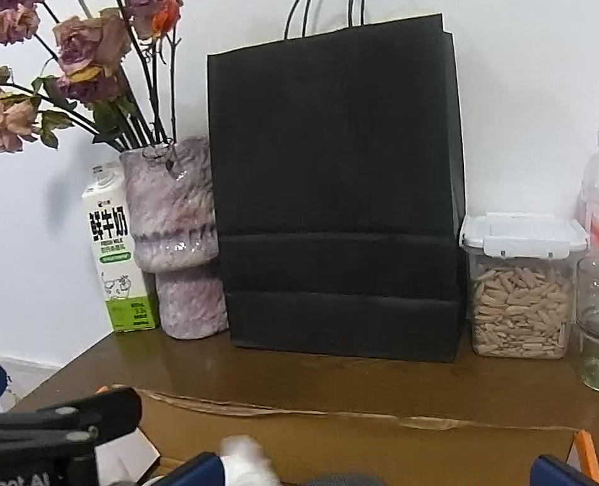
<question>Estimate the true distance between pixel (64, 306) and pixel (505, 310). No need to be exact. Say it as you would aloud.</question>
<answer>seven hundred ninety-five millimetres</answer>
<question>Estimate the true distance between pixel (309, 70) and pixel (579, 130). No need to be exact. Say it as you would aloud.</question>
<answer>two hundred eighty-three millimetres</answer>
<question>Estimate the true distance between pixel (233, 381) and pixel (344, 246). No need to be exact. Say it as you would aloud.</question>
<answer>one hundred seventy-five millimetres</answer>
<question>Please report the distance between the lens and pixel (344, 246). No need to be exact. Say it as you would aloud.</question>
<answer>four hundred fifty millimetres</answer>
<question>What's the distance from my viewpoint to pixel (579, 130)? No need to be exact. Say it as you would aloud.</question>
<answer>four hundred twenty-seven millimetres</answer>
